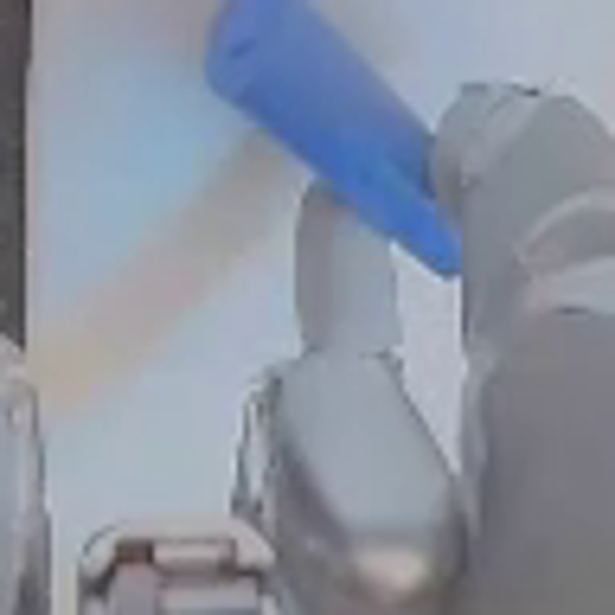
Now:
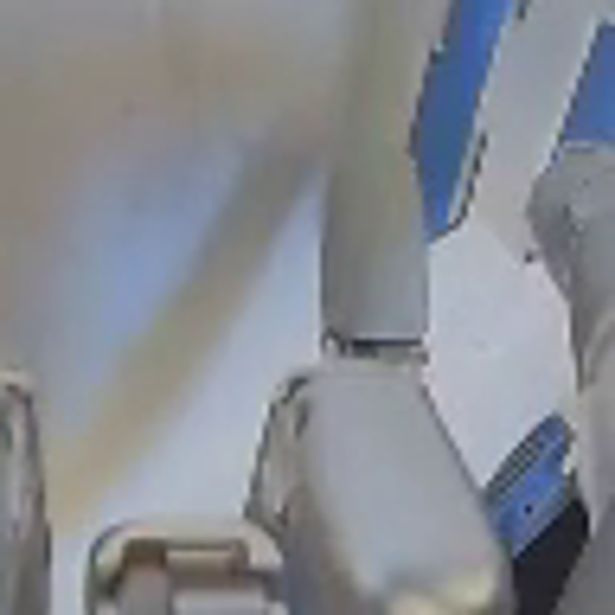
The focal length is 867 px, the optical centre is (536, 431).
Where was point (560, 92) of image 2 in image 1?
out of view
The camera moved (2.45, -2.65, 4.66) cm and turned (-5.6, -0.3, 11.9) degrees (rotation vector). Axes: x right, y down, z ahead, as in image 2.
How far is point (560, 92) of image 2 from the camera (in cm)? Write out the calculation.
Same point in image 1: out of view, so can't triangulate
Depth by eye: about 14.8 cm
